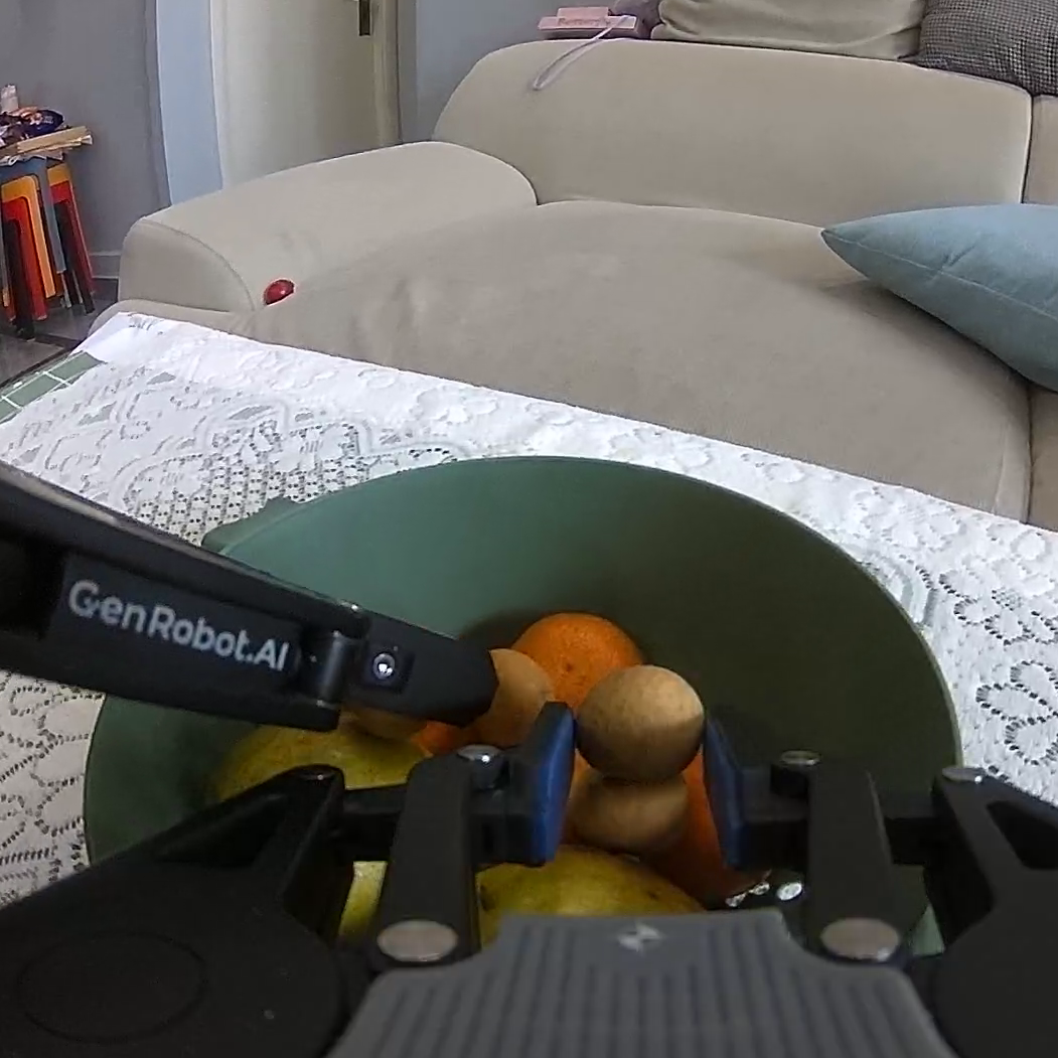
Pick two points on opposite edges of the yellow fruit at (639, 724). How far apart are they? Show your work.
Physical size ~ 2.2 cm
Endpoints: (637, 780), (642, 665)
Apparent size = sqrt((642 - 637)**2 + (780 - 665)**2) = 115 px
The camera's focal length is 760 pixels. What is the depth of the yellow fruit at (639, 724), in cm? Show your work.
Depth = focal length * physical size / apparent size = 760 * 2.2 / 115 = 14.5 cm
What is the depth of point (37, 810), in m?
0.194
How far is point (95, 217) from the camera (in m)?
1.974
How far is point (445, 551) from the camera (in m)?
0.236
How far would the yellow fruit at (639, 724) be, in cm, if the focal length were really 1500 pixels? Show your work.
Depth = focal length * physical size / apparent size = 1500 * 2.2 / 115 = 28.7 cm
